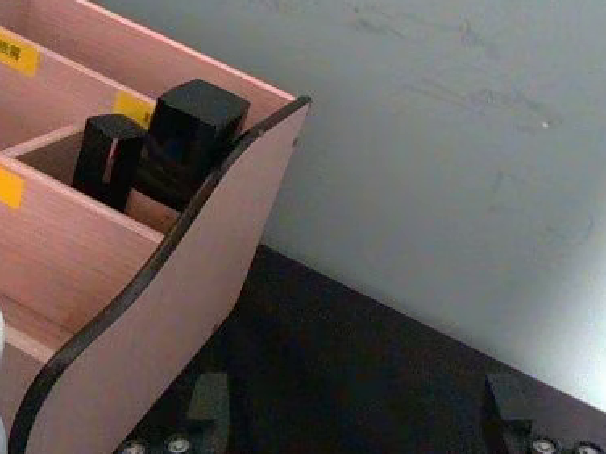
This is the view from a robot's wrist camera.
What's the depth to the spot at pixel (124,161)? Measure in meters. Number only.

0.255

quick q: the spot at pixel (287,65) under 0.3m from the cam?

No.

